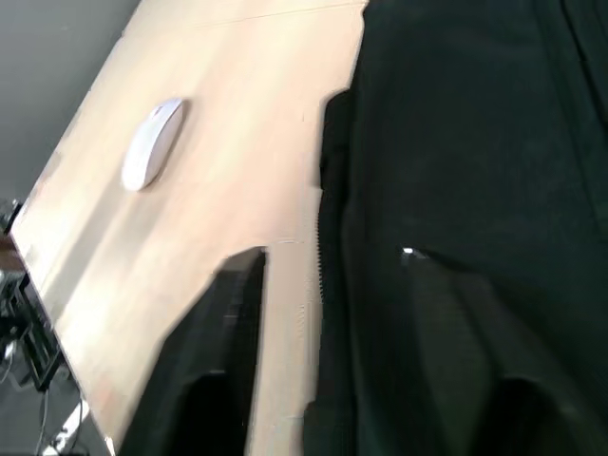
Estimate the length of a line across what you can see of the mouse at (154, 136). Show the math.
Actual size ≈ 10.3 cm
Edge pixels: (129, 190), (173, 99)
Size in the image = sqrt((173 - 129)^2 + (190 - 99)^2) = 101 px
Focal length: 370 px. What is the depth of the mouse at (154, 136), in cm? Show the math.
Depth = focal length * actual size / size in the image = 370 * 10.3 / 101 = 37.7 cm
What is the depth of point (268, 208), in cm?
23.4
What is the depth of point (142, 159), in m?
0.352
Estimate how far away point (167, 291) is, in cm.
27.2
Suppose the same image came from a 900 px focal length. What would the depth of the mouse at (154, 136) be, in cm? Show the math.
Depth = focal length * actual size / size in the image = 900 * 10.3 / 101 = 91.8 cm
